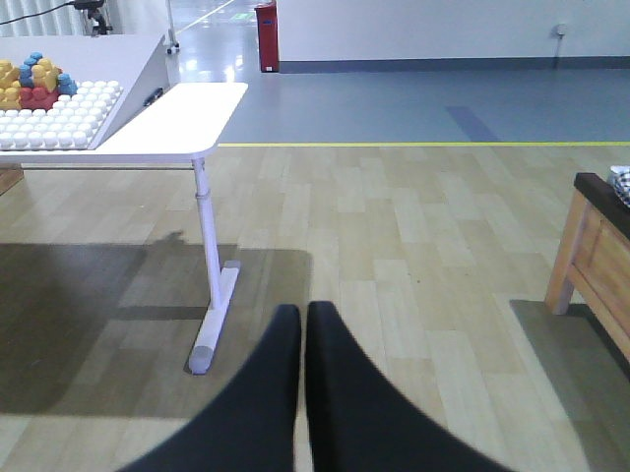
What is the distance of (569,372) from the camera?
1.305 m

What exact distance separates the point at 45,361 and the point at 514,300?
143.9cm

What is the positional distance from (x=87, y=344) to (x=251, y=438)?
155.8 centimetres

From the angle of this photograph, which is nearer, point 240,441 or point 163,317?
point 240,441

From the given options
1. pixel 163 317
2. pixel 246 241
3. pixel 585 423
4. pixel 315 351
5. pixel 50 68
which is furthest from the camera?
pixel 246 241

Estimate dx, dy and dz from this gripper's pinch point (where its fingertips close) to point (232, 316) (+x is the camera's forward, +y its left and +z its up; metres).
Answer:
(1.409, 0.226, -0.286)

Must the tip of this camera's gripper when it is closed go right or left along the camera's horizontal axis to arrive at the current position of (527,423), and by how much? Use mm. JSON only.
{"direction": "right", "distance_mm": 535}

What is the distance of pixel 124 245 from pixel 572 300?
1619mm

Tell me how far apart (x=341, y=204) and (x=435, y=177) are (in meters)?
0.599

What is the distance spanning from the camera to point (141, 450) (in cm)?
110.4

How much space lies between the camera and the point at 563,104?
3613 mm

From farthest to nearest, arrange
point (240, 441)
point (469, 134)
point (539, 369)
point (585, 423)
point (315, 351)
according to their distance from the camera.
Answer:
point (469, 134), point (539, 369), point (585, 423), point (315, 351), point (240, 441)

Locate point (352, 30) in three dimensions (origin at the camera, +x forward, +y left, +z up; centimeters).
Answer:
(446.9, -44.3, 169.9)

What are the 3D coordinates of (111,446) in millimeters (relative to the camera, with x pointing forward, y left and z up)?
(1116, 439, -528)

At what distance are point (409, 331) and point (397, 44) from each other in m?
3.654

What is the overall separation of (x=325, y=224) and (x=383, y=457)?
2028mm

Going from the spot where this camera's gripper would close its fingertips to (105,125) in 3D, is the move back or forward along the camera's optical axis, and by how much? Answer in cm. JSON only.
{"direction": "forward", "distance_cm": 95.5}

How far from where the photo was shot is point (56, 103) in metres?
1.105

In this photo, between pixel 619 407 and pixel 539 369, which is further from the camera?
pixel 539 369

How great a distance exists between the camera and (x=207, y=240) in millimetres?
1369

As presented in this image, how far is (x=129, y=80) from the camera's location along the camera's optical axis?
123.1 centimetres

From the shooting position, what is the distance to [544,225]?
2059 mm

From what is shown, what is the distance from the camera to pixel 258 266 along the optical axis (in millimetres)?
1792

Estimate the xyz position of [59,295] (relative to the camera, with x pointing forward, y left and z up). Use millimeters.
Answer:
(1666, 834, -272)

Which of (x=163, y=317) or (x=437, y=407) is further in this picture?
(x=163, y=317)

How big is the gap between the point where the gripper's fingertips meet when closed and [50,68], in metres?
1.194

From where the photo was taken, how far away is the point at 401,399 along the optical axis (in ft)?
0.297
